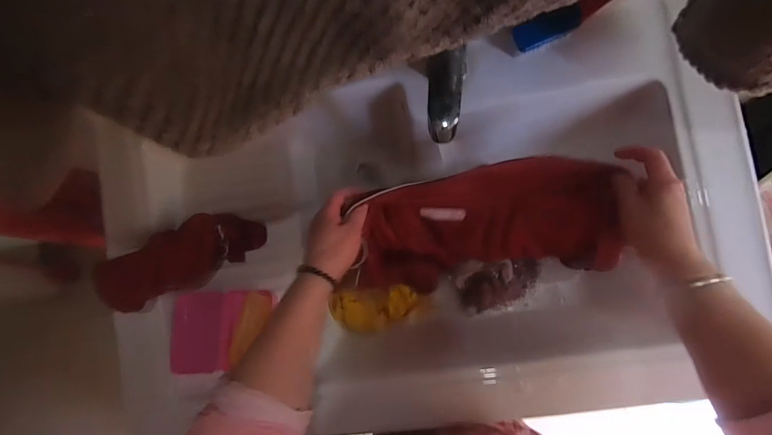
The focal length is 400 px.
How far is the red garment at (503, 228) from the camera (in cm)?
53.3
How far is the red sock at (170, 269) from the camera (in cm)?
54.0
